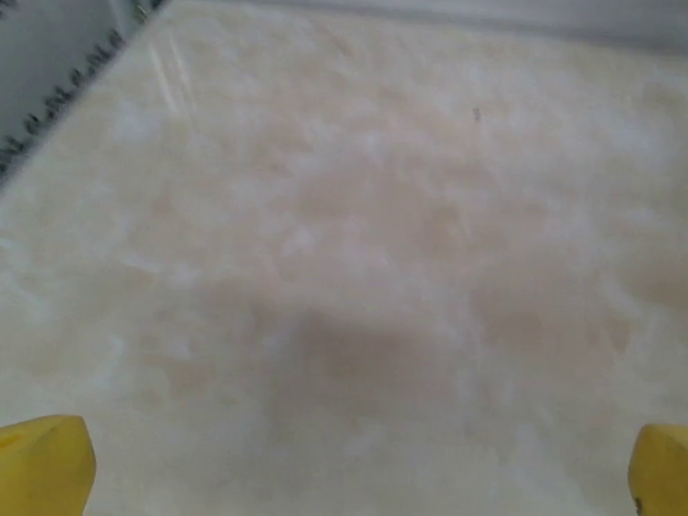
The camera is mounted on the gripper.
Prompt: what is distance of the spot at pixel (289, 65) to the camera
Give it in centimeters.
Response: Its depth is about 36.8cm.

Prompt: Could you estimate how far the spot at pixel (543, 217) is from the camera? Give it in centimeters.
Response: About 28.0cm.

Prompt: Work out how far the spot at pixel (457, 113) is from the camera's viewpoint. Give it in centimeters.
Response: Close to 33.2cm.

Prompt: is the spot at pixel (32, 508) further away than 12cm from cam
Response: no

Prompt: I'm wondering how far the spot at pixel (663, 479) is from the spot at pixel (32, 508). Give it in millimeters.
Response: Estimated: 97mm.

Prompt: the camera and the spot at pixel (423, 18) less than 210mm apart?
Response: no

